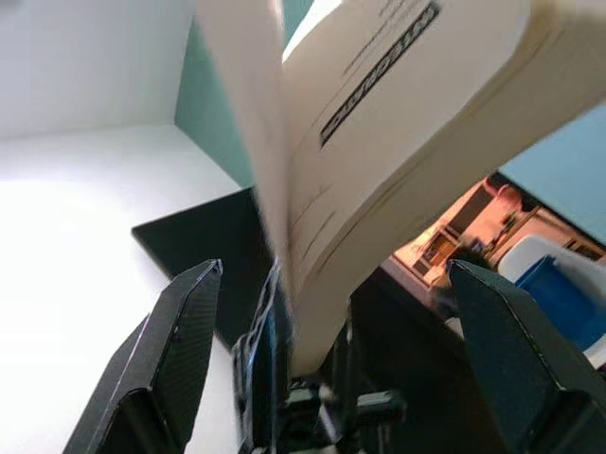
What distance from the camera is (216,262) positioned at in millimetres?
100

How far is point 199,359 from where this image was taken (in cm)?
8.8

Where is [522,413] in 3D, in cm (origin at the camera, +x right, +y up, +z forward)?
(4.3, -3.7, 7.6)

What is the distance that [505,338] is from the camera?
0.083m

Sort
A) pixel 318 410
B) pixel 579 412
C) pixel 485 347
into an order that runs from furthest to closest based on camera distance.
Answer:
pixel 318 410 → pixel 485 347 → pixel 579 412

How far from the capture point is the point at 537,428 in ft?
0.233

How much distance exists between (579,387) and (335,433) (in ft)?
0.275

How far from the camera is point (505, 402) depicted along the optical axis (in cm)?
8.2

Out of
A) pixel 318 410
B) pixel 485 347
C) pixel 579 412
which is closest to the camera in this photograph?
pixel 579 412

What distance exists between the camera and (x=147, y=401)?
0.221 feet

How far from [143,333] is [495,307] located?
0.252ft

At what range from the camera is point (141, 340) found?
76 millimetres

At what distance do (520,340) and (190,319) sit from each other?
68mm

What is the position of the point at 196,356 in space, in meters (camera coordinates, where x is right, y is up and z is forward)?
(-0.024, -0.030, 0.086)

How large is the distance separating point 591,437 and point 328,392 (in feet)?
0.235

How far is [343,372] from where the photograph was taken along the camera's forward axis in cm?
12.1

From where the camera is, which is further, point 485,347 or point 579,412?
point 485,347

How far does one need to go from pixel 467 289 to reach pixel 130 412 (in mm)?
82

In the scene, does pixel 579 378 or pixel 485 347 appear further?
pixel 485 347

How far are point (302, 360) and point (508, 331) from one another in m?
0.059

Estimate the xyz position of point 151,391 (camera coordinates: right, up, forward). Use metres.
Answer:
(-0.026, -0.029, 0.066)

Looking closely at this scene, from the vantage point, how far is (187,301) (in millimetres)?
85

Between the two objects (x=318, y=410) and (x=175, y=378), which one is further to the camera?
(x=318, y=410)
